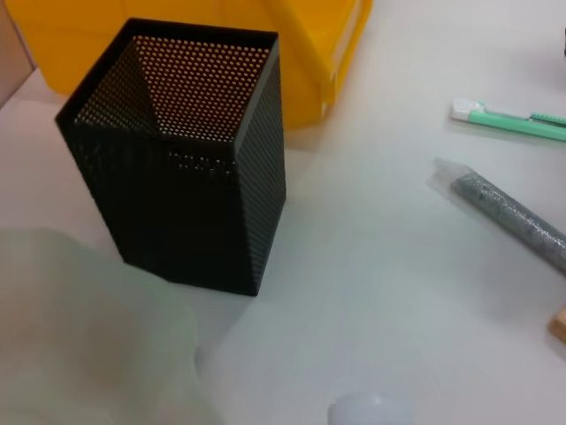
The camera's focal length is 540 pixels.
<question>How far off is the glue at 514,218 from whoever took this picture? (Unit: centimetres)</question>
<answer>28.7 centimetres</answer>
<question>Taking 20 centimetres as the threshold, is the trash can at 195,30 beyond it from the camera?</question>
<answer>yep</answer>
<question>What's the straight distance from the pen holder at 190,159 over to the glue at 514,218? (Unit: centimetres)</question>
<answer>18.0 centimetres</answer>
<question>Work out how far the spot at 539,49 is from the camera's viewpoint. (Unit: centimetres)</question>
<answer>39.7 centimetres</answer>
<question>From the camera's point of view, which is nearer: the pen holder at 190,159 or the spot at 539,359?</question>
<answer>the pen holder at 190,159</answer>
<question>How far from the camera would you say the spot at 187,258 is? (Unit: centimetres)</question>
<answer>26.1 centimetres</answer>
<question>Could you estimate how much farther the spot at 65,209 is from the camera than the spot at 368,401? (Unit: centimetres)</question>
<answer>8.3 centimetres</answer>
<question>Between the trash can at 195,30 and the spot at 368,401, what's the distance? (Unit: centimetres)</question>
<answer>18.1 centimetres</answer>
